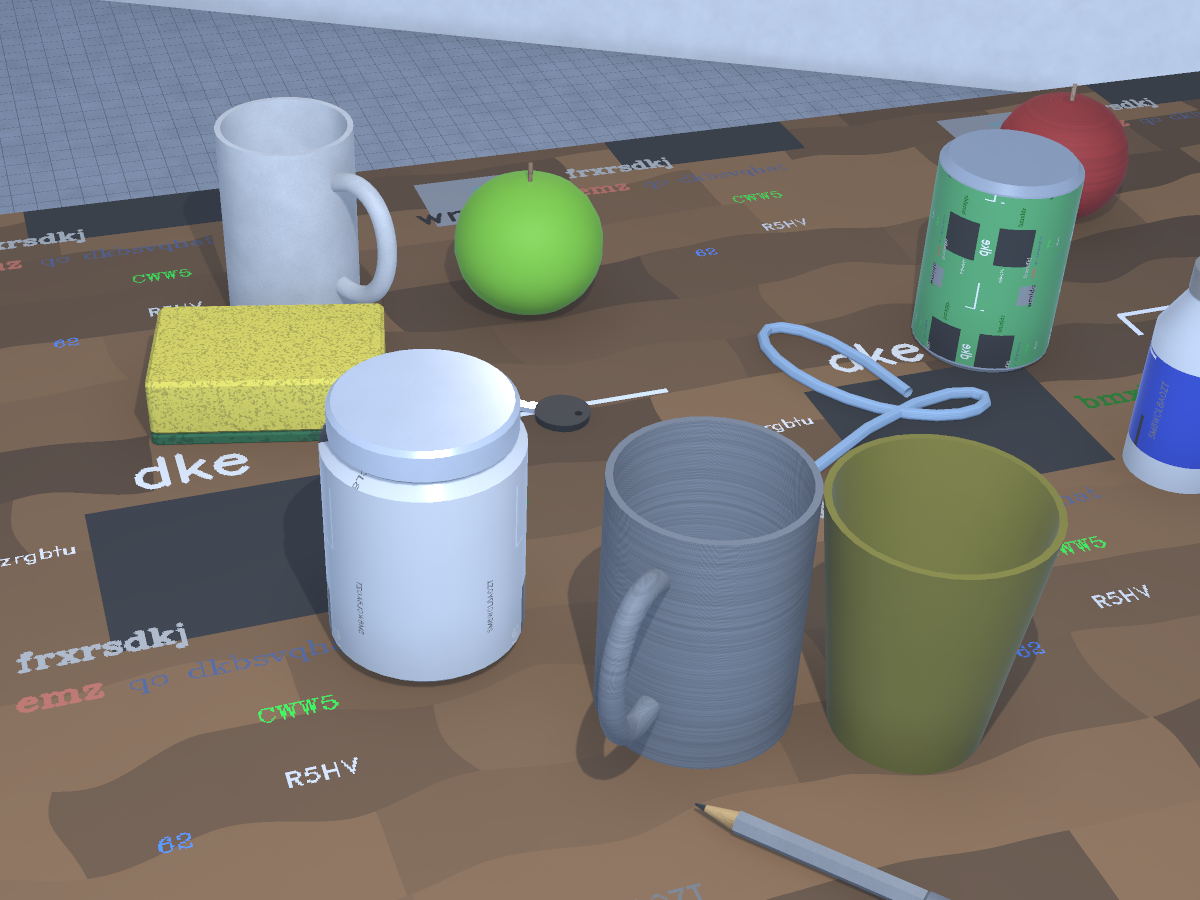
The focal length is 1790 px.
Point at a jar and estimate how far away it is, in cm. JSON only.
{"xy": [424, 513], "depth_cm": 68.1}
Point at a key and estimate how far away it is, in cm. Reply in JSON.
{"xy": [559, 412], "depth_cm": 89.8}
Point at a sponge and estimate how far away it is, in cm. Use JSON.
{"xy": [253, 369], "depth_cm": 86.1}
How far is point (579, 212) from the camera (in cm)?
94.6
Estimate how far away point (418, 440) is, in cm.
67.6
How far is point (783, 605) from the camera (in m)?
0.669
